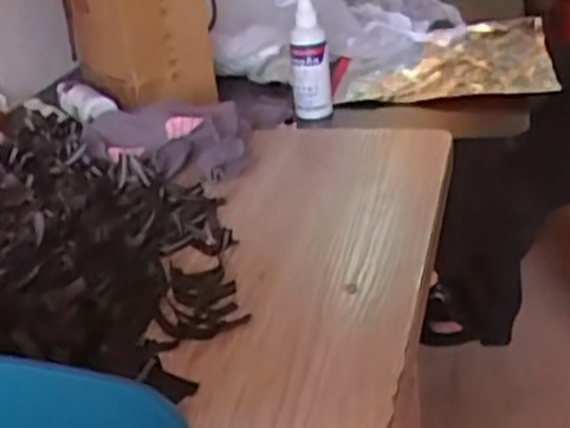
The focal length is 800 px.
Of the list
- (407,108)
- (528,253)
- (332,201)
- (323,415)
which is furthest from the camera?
(528,253)

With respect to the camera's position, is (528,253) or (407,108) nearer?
(407,108)

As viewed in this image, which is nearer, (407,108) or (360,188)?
(360,188)

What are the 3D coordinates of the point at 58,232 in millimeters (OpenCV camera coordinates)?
(-156, 13, 560)

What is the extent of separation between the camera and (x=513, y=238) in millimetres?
1422

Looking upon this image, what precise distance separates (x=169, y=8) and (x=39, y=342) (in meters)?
0.495

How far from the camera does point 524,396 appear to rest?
1.625 meters

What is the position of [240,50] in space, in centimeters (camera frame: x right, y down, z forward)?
(-5.3, -19.6, 95.4)

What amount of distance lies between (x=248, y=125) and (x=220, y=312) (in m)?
0.280

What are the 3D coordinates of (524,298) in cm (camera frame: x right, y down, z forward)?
(47.3, 16.7, 156.0)

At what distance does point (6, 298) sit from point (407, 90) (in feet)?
1.730

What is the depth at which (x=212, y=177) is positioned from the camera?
2.250 ft

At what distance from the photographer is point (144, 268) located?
54.7cm

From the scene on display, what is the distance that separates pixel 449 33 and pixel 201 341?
69.8 cm

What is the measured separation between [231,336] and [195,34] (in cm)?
47.2

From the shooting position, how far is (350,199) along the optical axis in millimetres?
667

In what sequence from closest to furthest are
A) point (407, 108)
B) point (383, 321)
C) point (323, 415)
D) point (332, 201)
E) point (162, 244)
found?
point (323, 415), point (383, 321), point (162, 244), point (332, 201), point (407, 108)

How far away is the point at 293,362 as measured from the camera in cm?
46.4

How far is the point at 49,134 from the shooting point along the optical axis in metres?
0.744

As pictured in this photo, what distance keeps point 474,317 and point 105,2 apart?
99.9 cm

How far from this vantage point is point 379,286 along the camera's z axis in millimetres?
533

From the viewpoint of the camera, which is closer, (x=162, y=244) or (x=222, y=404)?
(x=222, y=404)

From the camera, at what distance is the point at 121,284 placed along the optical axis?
515 mm
